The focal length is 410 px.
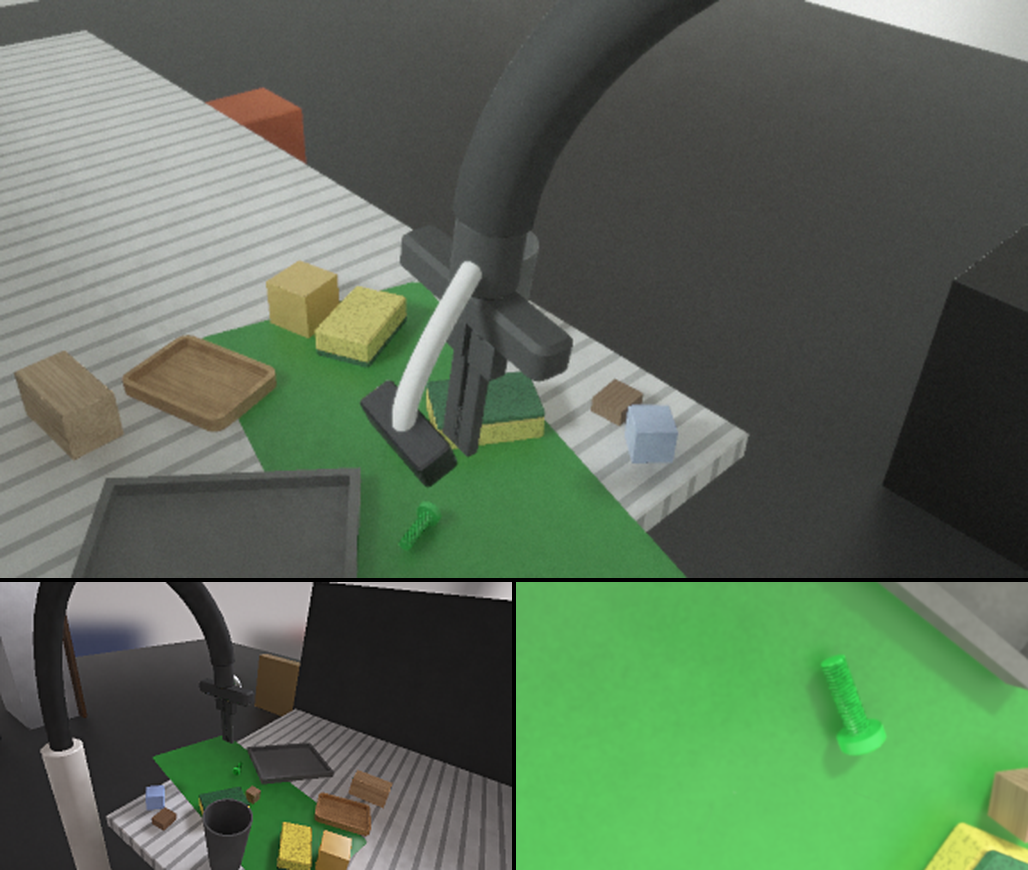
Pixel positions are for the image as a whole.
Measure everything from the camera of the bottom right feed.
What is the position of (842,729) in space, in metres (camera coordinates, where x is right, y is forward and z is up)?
(0.031, 0.182, -0.001)

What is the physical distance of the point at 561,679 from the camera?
153 mm

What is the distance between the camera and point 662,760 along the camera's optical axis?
6.75 inches

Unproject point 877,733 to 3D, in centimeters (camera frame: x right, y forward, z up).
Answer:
(4.2, 16.8, -0.3)

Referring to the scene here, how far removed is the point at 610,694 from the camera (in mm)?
158

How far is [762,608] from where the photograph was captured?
0.527 feet

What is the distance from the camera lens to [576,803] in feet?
0.56

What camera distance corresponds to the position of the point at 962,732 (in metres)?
0.20

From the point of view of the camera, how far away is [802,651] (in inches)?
6.66

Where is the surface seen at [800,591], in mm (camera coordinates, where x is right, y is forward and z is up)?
(11, 162, 52)

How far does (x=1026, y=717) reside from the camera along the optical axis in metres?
0.20

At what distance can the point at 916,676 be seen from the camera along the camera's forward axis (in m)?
0.18
